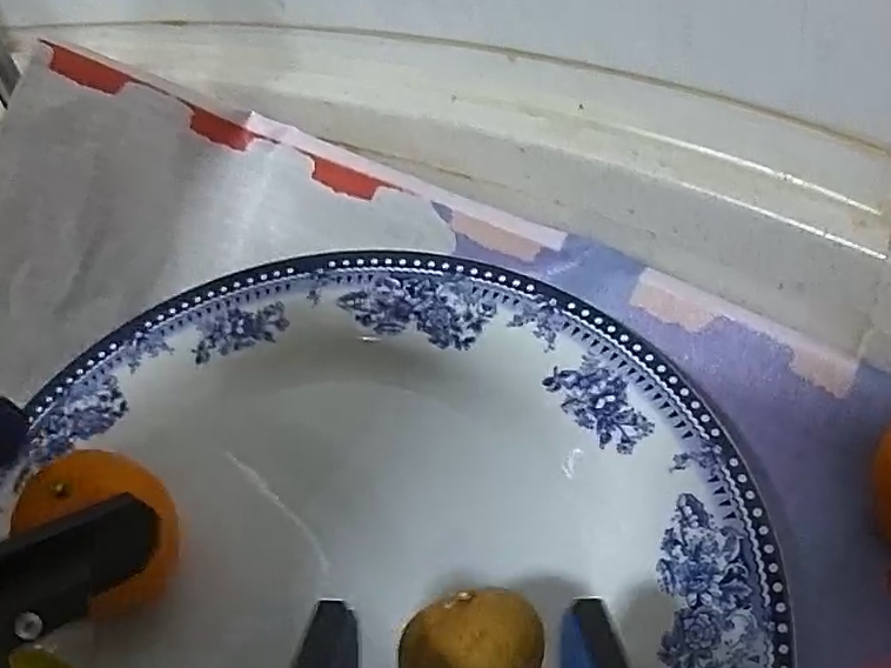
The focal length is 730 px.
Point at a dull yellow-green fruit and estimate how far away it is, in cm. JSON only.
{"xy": [470, 654], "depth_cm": 10.6}
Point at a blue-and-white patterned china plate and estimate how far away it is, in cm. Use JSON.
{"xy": [379, 431], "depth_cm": 18.3}
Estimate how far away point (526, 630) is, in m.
0.110
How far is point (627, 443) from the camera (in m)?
0.163
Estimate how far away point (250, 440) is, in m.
0.188
